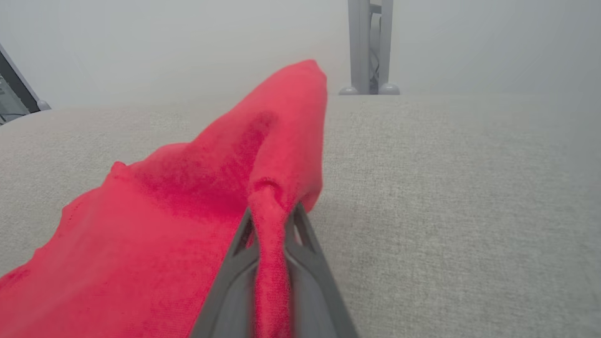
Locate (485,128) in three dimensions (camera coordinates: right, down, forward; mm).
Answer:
(141, -31, 250)

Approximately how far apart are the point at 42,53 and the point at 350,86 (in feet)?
2.674

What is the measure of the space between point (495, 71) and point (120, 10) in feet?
2.411

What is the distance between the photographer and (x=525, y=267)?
15.5cm

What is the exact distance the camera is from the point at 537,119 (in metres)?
0.251

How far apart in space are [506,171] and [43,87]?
1.126 m

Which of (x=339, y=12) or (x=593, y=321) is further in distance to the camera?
(x=339, y=12)

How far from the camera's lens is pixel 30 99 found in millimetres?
1258

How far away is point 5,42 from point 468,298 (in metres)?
1.173

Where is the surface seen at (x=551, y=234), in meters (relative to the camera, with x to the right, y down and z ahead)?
(0.130, 0.034, 0.168)

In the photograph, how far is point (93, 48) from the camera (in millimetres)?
713

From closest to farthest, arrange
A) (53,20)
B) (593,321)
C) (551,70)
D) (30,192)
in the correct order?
1. (593,321)
2. (30,192)
3. (551,70)
4. (53,20)

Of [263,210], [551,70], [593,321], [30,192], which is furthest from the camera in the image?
[551,70]

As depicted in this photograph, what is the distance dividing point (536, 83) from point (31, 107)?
1.740m

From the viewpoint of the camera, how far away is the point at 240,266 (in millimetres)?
72

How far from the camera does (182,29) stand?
62.8 centimetres

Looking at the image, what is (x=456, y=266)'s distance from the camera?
0.160m

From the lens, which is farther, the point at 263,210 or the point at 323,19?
the point at 323,19

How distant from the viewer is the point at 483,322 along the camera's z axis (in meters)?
0.138

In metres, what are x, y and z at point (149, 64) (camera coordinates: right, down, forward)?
(-0.355, -0.247, 0.702)

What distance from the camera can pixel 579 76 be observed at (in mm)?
505

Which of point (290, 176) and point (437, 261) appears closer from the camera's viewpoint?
point (290, 176)

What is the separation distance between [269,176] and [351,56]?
547mm
